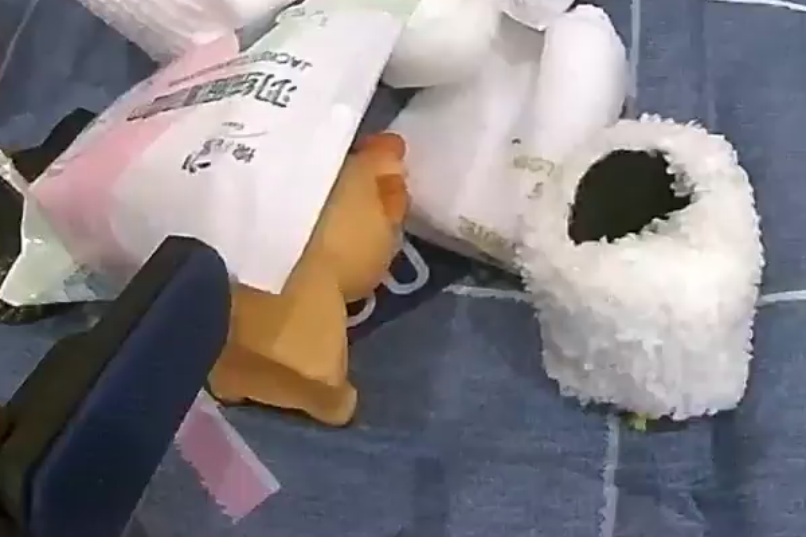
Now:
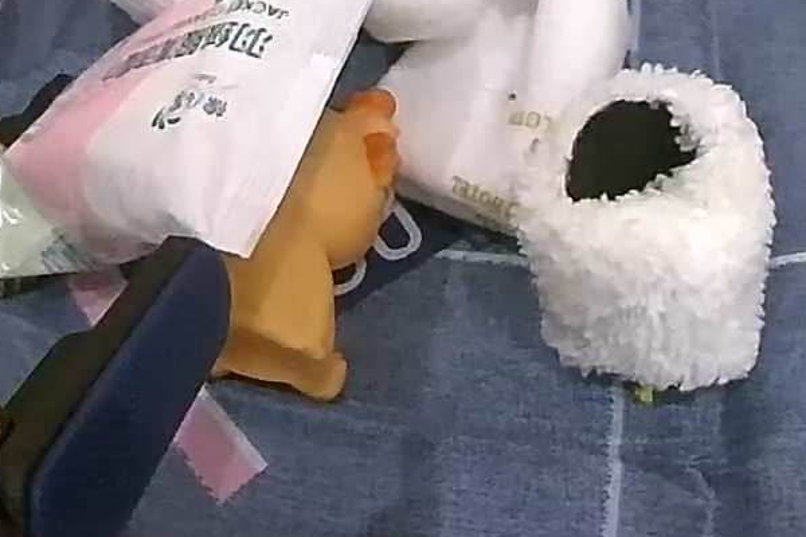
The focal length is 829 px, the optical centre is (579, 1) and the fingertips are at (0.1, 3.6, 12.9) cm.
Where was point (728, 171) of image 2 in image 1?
[720, 216]
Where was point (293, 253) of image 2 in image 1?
[310, 286]
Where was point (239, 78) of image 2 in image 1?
[266, 126]
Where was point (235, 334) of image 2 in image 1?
[248, 356]
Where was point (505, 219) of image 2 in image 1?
[510, 258]
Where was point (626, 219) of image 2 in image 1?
[624, 260]
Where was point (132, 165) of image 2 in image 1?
[161, 205]
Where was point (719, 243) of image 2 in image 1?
[712, 282]
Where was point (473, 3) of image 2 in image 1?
[480, 51]
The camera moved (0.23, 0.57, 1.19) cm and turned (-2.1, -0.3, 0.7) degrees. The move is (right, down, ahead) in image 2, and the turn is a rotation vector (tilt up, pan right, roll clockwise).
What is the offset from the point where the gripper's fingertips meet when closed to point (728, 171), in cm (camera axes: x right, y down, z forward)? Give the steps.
Same point in image 1: (720, 216)
Lens distortion: too large to triangulate
Depth ≈ 17.9 cm
Right of the camera ≈ 3.3 cm
Down from the camera ≈ 3.8 cm
Offset = (right, down, depth) − fingertips = (3.3, 3.8, 17.9) − (0.1, 3.6, 12.9) = (3.2, 0.2, 5.0) cm
Between the fingers? no
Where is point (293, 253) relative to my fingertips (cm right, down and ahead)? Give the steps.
Same point in image 1: (310, 286)
Lens distortion: significant, but it mostly cancels in the depth
With the camera's turn undone = (310, 286) rotated by (2.1, 0.3, -0.7) degrees = (321, 255)
Disparity in x = 321 − 293 = 28 px
Pixels from centre = 321 − 579 = -258 px
Depth = (focal length × move right − pixels from centre × move ahead) ÷ disparity = (829 × 0.23 − (-258) × 1.19) ÷ 28 = (190.67 − (-307.02)) ÷ 28 = 497.69 ÷ 28 = 17.8 cm
Right of the camera ≈ -6.6 cm
Down from the camera ≈ 5.8 cm
Offset = (right, down, depth) − fingertips = (-6.6, 5.8, 17.8) − (0.1, 3.6, 12.9) = (-6.7, 2.2, 4.9) cm
Between the fingers? no
